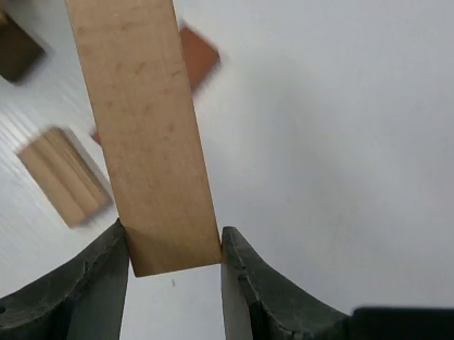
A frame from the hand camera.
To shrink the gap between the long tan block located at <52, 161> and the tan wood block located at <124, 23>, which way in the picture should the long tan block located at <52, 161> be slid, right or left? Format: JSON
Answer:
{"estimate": "right"}
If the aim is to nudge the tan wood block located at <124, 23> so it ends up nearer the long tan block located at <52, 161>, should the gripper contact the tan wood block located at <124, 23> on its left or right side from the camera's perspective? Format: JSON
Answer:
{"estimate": "right"}
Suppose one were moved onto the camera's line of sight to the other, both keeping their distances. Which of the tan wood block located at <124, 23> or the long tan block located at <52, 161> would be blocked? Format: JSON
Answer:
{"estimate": "the long tan block"}
